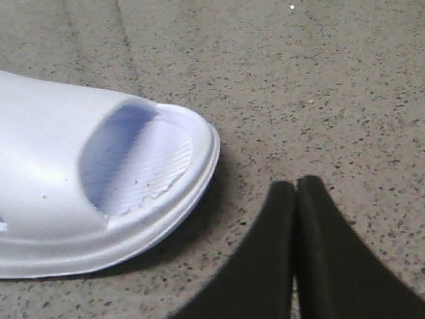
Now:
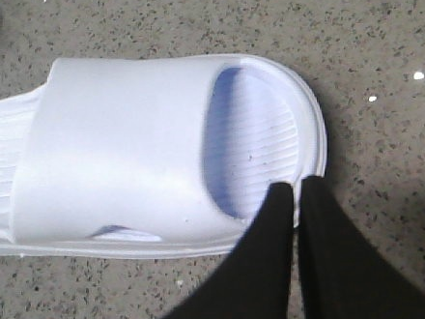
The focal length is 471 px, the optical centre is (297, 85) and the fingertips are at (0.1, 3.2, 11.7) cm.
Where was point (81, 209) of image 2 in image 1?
out of view
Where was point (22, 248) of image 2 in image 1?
out of view
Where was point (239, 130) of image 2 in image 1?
[133, 164]
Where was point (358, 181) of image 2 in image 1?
[241, 222]
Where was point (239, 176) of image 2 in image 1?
[117, 196]
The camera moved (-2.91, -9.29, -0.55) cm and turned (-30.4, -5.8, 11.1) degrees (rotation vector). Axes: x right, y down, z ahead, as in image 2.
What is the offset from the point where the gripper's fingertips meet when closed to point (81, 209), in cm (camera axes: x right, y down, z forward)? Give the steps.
Match in image 1: out of view, so can't triangulate
Estimated depth ≈ 19.2 cm
Right of the camera = (x - centre x) × depth / focal length = (81 - 297) × 19.2 / 471 = -8.8 cm
Down from the camera = (y - centre y) × depth / focal length = (209 - 85) × 19.2 / 471 = 5.1 cm
Offset = (right, down, depth) - fingertips = (-8.8, 5.1, 19.2) - (0.1, 3.2, 11.7) = (-8.9, 1.9, 7.5) cm
Would closing now pinch that exact spot? no
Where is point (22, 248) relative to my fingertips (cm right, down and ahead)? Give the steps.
Match in image 1: out of view, so can't triangulate
Estimated depth ≈ 23.3 cm
Right of the camera ≈ -13.4 cm
Down from the camera ≈ 8.0 cm
Offset = (right, down, depth) - fingertips = (-13.4, 8.0, 23.3) - (0.1, 3.2, 11.7) = (-13.5, 4.8, 11.6) cm
Would closing now pinch that exact spot? no
